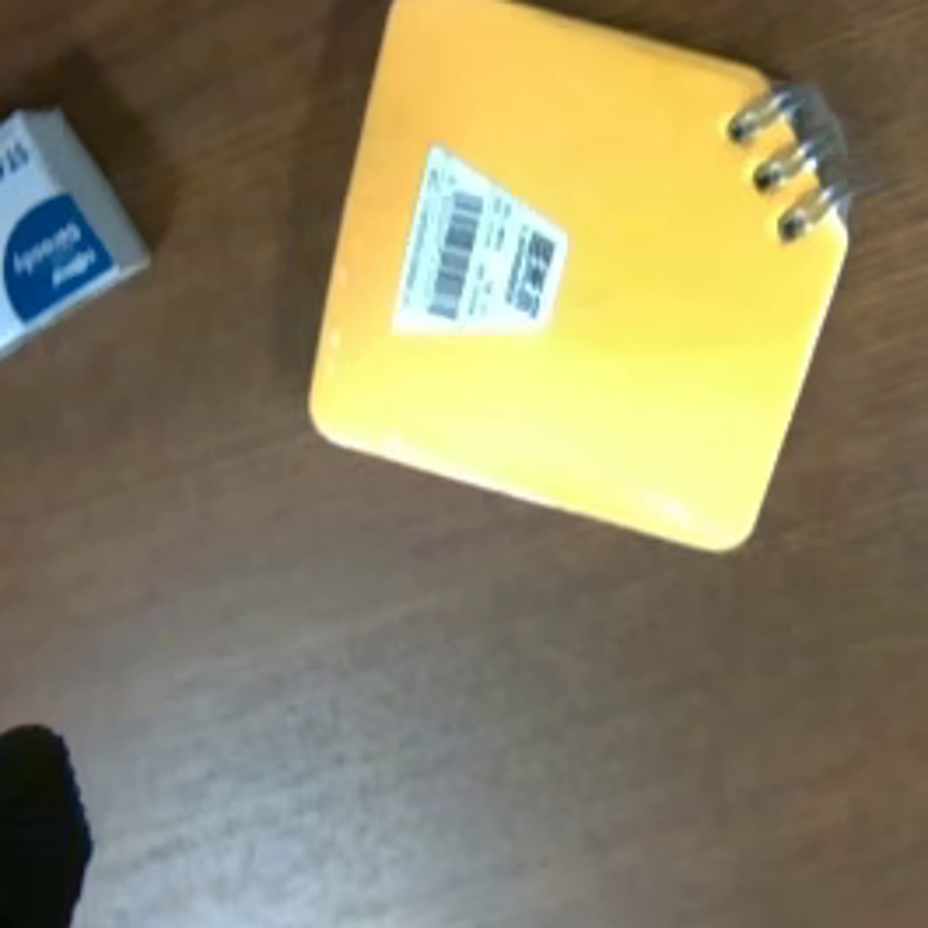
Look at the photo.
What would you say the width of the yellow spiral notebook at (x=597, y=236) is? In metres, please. 0.079m
